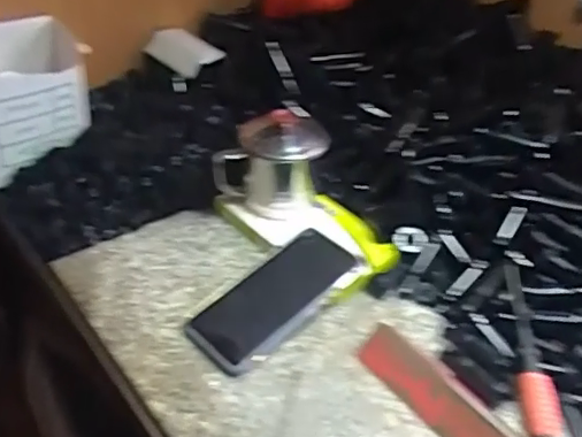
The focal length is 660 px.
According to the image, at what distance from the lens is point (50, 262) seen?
2.062ft

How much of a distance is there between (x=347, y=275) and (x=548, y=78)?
38.8cm

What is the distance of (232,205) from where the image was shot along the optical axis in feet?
2.258

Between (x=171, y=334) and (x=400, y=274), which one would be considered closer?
(x=171, y=334)

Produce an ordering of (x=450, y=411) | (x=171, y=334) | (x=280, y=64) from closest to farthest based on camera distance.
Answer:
(x=450, y=411), (x=171, y=334), (x=280, y=64)

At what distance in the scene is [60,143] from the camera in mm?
737

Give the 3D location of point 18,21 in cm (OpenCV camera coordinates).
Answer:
(-28.7, -20.8, 68.9)

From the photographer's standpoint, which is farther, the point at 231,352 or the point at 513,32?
the point at 513,32

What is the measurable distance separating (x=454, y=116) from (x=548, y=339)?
27.3 cm

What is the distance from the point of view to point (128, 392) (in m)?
0.528

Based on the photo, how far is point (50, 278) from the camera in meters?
0.617

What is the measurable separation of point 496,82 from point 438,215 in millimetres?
230

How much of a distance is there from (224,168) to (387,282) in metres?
0.194

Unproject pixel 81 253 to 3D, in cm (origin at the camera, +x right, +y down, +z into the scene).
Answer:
(-20.4, 3.4, 64.2)

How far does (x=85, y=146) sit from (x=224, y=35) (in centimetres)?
24.9

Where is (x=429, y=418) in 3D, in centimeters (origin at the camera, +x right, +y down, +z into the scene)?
(10.9, 15.6, 51.9)

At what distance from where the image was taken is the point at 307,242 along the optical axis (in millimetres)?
652

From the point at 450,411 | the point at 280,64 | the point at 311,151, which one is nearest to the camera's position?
the point at 450,411

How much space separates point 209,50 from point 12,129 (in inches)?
10.13

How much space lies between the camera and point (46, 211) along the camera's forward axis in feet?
2.249

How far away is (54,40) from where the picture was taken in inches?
27.02

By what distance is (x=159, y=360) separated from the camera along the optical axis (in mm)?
551

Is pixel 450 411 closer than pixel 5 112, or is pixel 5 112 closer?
pixel 450 411
